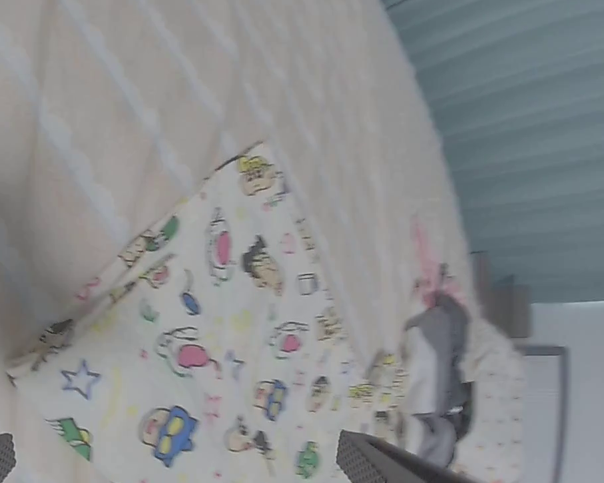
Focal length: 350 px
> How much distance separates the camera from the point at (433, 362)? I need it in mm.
666 millimeters
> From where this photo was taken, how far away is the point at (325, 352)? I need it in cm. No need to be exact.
42 centimeters
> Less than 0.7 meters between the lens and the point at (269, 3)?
yes
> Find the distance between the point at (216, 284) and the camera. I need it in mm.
284 millimeters
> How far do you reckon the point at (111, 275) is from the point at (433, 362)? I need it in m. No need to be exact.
0.64 meters
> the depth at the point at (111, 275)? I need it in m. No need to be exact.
0.20 meters
